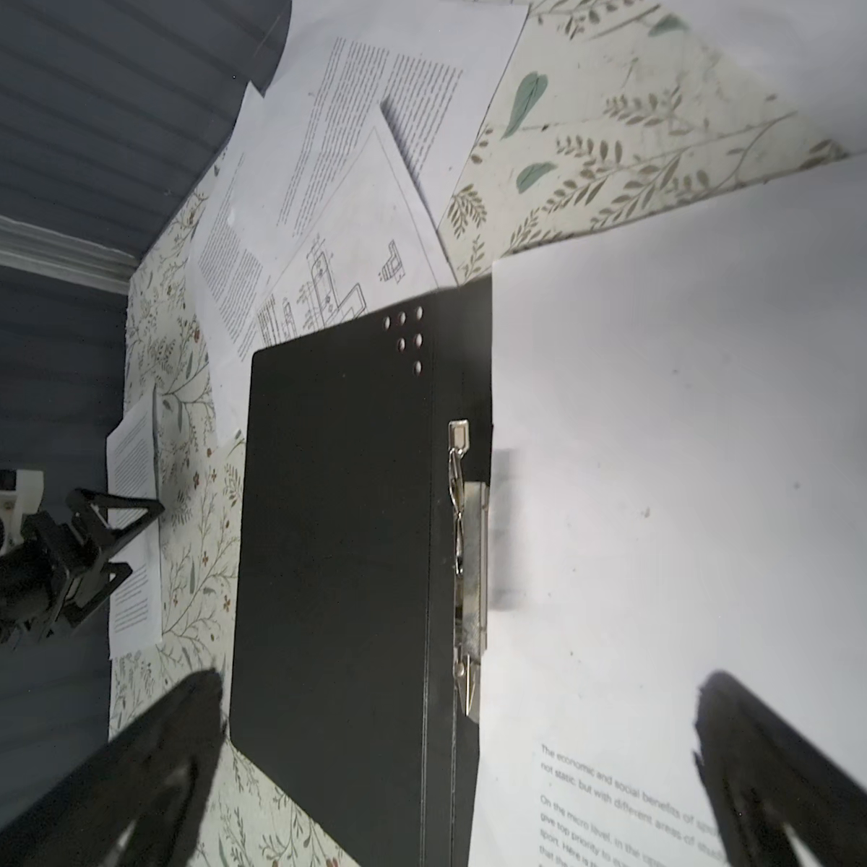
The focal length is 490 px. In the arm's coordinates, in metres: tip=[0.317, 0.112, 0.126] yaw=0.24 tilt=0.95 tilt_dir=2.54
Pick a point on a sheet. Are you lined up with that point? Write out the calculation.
Sheet: pixel (834, 482)
Spot straight below the gripper: (666, 614)
Offset right in the image: about 0.053 m
Offset up in the image: about 0.041 m
Image right, in the arm's axes = (cos(yaw), sin(yaw)) = (cos(0.24), sin(0.24)) = (0.971, 0.238)
Image up, in the arm's axes = (-sin(yaw), cos(yaw)) = (-0.238, 0.971)
Move = offset right * image right + offset up * image up = 0.053 * (0.971, 0.238) + 0.041 * (-0.238, 0.971) = (0.042, 0.052) m
Target = tip + move = (0.317, 0.112) + (0.042, 0.052) = (0.359, 0.164) m
Distance to move = sqrt(0.042^2 + 0.052^2) = 0.067 m
Lined up (within 0.02 m)? 0.067 >= 0.02, so no
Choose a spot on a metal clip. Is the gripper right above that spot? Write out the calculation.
Metal clip: pixel (468, 492)
Spot straight below the gripper: (666, 614)
Offset right in the image: about -0.084 m
Offset up in the image: about 0.044 m
Image right, in the arm's axes = (cos(yaw), sin(yaw)) = (cos(0.24), sin(0.24)) = (0.971, 0.238)
Image up, in the arm's axes = (-sin(yaw), cos(yaw)) = (-0.238, 0.971)
Move = offset right * image right + offset up * image up = -0.084 * (0.971, 0.238) + 0.044 * (-0.238, 0.971) = (-0.092, 0.023) m
Target = tip + move = (0.317, 0.112) + (-0.092, 0.023) = (0.225, 0.135) m
Distance to move = sqrt((-0.092)^2 + 0.023^2) = 0.095 m
Lined up (within 0.02 m)? 0.095 >= 0.02, so no
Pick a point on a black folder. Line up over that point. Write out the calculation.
Black folder: pixel (352, 724)
Spot straight below the gripper: (666, 614)
Offset right in the image: about -0.193 m
Offset up in the image: about -0.081 m
Image right, in the arm's axes = (cos(yaw), sin(yaw)) = (cos(0.24), sin(0.24)) = (0.971, 0.238)
Image up, in the arm's axes = (-sin(yaw), cos(yaw)) = (-0.238, 0.971)
Move = offset right * image right + offset up * image up = -0.193 * (0.971, 0.238) + (-0.081) * (-0.238, 0.971) = (-0.168, -0.125) m
Target = tip + move = (0.317, 0.112) + (-0.168, -0.125) = (0.149, -0.013) m
Distance to move = sqrt((-0.168)^2 + (-0.125)^2) = 0.209 m
Lined up already (within 0.02 m)? 0.209 >= 0.02, so no
